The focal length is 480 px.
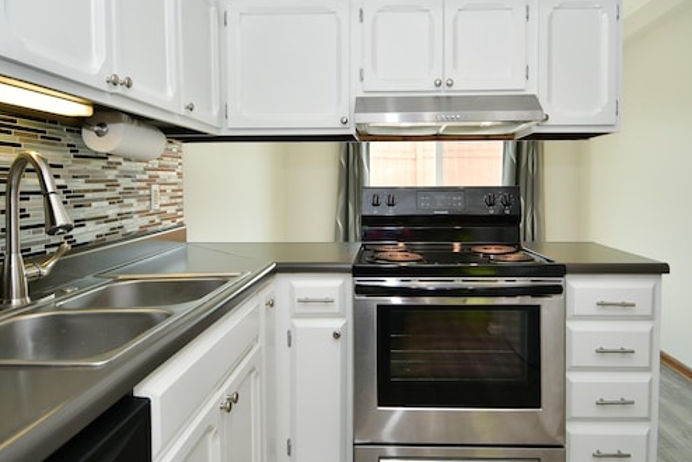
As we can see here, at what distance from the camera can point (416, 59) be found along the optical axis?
212 centimetres

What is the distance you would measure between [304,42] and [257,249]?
3.19ft

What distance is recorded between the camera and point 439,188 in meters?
2.35

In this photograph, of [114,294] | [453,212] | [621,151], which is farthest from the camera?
[621,151]

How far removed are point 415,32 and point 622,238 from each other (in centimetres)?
258

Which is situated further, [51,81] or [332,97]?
[332,97]

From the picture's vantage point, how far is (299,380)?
77.2 inches

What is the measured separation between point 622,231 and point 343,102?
2679mm

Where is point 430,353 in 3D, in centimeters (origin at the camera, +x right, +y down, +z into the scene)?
(33, 47, 188)

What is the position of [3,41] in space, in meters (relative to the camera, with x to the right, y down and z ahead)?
(-0.63, -0.35, 0.91)

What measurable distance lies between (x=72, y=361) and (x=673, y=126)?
351cm

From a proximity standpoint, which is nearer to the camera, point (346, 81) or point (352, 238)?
point (346, 81)

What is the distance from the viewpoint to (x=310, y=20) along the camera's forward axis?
84.8 inches

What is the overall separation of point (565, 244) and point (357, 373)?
49.4 inches

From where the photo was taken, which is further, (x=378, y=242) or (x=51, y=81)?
(x=378, y=242)

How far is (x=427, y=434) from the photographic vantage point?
188 cm

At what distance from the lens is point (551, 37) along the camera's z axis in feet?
6.79

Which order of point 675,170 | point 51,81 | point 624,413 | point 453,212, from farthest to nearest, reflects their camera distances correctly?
1. point 675,170
2. point 453,212
3. point 624,413
4. point 51,81

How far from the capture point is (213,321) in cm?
123

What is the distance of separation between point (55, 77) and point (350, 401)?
1.49 m

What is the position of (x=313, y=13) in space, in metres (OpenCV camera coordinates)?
(-0.15, -0.98, 2.15)

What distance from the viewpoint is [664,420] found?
8.09 feet

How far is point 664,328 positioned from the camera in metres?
3.26
